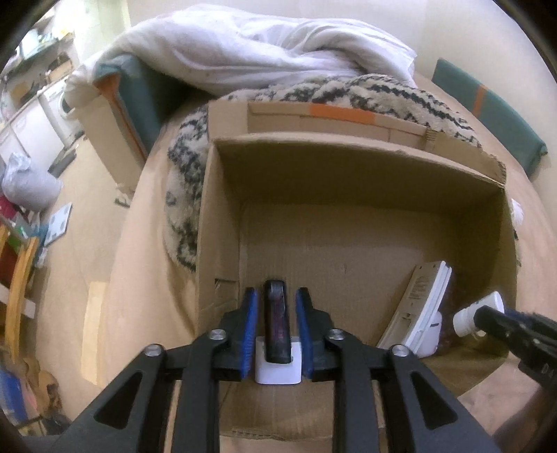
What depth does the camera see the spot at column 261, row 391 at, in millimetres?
around 154 millimetres
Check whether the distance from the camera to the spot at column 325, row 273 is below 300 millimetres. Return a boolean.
true
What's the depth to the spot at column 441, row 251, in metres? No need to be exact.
around 0.21 metres
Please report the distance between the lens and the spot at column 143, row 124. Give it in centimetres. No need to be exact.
around 34 centimetres
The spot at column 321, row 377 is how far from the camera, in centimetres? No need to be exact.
around 6 centimetres
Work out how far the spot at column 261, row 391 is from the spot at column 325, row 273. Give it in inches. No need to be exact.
around 5 inches
